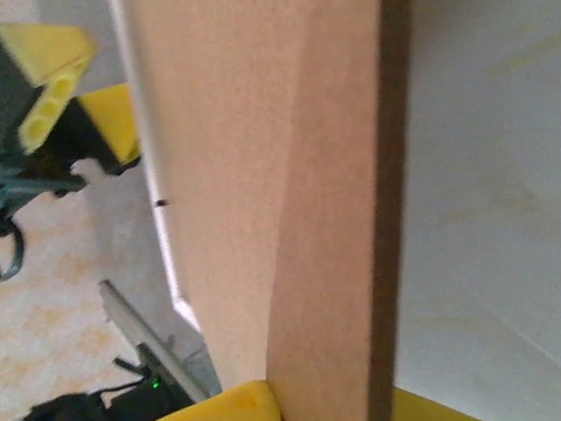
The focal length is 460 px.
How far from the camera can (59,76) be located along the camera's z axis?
237mm

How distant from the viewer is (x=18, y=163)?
0.820 feet

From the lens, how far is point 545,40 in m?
0.11

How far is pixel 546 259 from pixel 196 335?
34.8cm

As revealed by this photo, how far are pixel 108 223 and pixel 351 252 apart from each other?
609mm

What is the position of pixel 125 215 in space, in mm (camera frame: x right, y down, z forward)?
(-171, 6, 526)

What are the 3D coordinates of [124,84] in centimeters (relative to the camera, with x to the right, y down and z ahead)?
(-10.9, -8.8, 33.3)

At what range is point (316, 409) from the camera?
0.07 m

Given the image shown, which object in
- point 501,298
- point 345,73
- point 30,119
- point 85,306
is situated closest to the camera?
point 345,73

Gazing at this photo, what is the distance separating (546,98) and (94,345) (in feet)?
2.84

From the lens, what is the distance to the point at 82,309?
80.8cm

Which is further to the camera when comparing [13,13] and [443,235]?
[13,13]

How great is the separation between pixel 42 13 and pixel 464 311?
0.63 metres

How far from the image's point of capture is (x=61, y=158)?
31.8 centimetres

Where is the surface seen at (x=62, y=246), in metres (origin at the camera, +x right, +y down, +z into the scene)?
(-0.351, 0.059, 0.770)

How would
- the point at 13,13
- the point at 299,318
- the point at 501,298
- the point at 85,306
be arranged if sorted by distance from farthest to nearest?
the point at 85,306 > the point at 13,13 > the point at 501,298 > the point at 299,318

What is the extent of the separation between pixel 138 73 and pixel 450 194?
22.0 centimetres

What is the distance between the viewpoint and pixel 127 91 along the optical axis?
1.086 feet

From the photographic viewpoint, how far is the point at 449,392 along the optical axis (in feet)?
0.56

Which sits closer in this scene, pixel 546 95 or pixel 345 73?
pixel 345 73

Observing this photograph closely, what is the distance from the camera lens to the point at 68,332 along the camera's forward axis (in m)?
0.80

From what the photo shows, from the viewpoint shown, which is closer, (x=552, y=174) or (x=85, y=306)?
(x=552, y=174)

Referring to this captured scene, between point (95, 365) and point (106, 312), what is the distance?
104 millimetres
